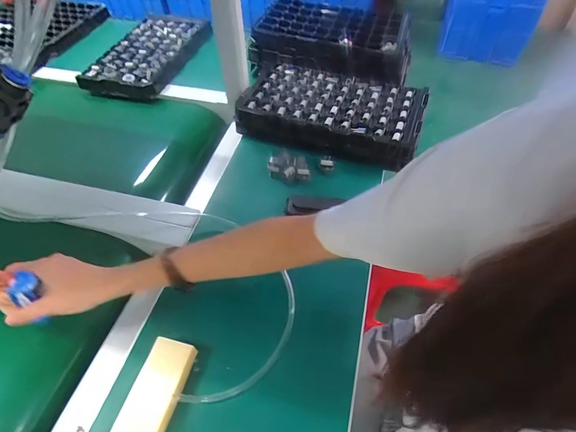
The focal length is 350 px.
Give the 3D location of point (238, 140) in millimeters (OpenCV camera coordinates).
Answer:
(-106, -161, 738)

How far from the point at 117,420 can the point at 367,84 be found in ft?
2.433

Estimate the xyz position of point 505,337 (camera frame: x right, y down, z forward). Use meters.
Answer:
(0.195, 0.109, 0.311)

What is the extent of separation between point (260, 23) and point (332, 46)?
0.205 m

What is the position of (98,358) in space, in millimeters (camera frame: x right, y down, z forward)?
(-265, 199, 484)

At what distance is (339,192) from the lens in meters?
0.662

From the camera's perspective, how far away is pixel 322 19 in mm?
889

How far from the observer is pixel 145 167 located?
3.319 feet

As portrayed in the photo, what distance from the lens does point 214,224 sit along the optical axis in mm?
582

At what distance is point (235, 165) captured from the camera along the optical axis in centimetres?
66.2

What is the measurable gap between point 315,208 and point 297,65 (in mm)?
410

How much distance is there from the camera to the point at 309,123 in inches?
26.46

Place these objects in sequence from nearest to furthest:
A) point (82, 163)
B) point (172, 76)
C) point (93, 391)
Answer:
1. point (93, 391)
2. point (172, 76)
3. point (82, 163)

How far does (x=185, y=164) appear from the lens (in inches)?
38.79

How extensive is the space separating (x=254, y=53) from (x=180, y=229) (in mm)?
502

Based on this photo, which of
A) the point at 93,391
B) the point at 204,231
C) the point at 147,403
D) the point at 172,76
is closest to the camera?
the point at 147,403

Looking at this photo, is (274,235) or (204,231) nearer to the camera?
(274,235)

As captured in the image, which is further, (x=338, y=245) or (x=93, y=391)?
(x=93, y=391)

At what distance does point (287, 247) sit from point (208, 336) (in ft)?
0.573

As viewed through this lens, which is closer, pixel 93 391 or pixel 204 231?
pixel 93 391

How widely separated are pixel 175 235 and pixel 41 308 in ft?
0.721

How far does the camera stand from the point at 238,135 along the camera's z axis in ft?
2.416

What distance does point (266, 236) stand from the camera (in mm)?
408
